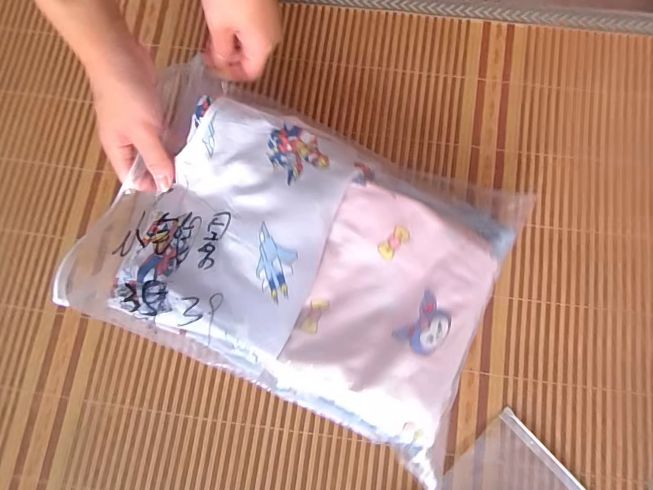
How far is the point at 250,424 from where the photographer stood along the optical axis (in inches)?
14.87

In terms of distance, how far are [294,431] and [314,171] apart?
0.246 metres

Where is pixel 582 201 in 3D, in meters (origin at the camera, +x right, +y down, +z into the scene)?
(0.273, -0.046, 0.402)

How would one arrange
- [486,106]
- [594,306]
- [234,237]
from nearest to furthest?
1. [234,237]
2. [594,306]
3. [486,106]

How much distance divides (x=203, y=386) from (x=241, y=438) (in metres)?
0.062

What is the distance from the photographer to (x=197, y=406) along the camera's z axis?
0.384 meters

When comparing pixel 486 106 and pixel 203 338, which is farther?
pixel 486 106

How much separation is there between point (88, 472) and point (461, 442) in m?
0.353

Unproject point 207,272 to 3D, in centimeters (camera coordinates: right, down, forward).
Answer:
(-9.7, 2.3, 32.8)

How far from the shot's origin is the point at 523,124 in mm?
420

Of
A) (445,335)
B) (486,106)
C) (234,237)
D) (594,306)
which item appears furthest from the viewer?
(486,106)

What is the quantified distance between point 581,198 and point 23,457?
2.016 feet

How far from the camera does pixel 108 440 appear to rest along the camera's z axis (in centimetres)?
38.5

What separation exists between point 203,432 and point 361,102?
1.245 ft

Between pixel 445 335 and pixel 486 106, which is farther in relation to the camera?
pixel 486 106

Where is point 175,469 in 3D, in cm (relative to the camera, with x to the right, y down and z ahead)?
(-14.1, 21.1, 37.4)

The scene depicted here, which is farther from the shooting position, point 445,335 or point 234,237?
point 234,237

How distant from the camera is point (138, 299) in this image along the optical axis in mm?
329

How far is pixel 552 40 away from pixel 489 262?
300mm

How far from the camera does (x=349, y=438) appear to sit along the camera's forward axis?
371mm

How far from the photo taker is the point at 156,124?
338 mm

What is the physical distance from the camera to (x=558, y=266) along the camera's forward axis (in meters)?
0.386

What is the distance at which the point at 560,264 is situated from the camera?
386mm
